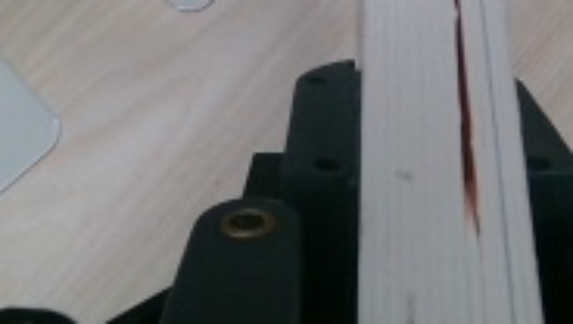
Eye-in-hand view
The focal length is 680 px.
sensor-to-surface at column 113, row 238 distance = 0.246 meters
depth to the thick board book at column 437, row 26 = 0.084 meters
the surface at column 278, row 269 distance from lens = 0.068 meters
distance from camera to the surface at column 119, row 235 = 0.246 meters
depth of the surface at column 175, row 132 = 0.255 meters
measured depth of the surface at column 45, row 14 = 0.277 meters
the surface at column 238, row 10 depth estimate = 0.268 meters
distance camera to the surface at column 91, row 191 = 0.252 meters
